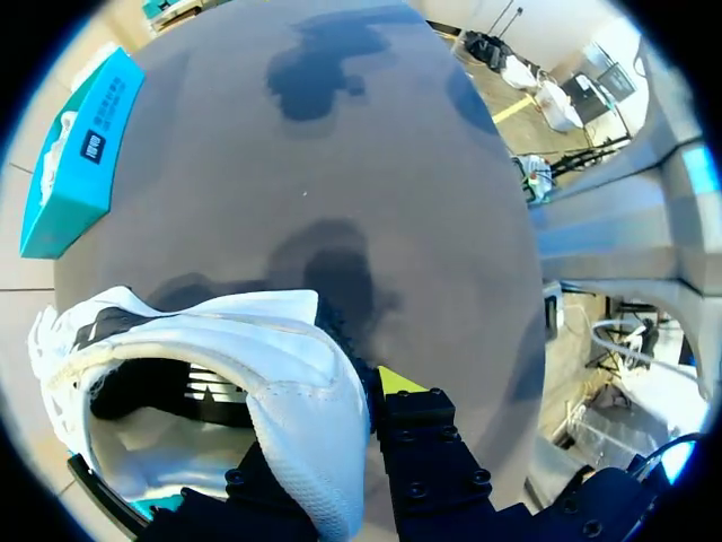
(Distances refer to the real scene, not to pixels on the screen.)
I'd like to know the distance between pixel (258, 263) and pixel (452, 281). Approximately 219 mm
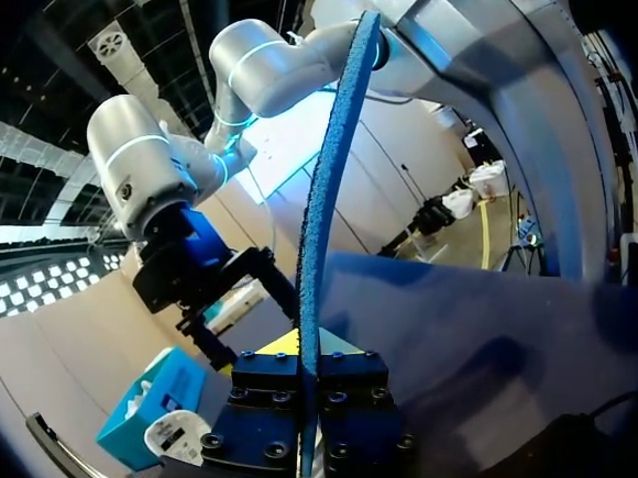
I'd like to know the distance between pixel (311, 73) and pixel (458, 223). Approximately 2075 mm
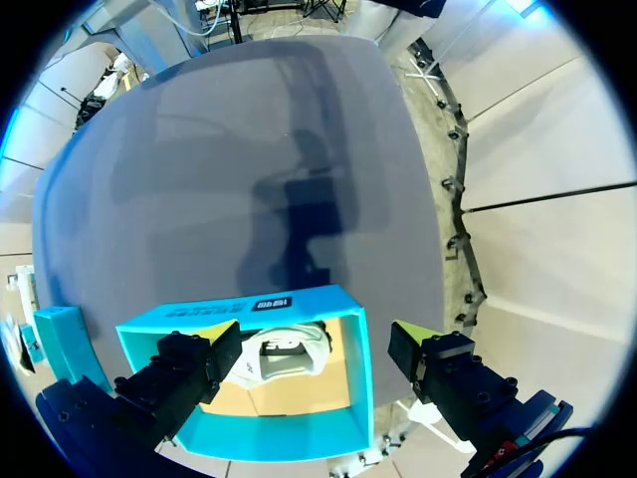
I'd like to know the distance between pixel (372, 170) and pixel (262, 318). Approximately 318 mm
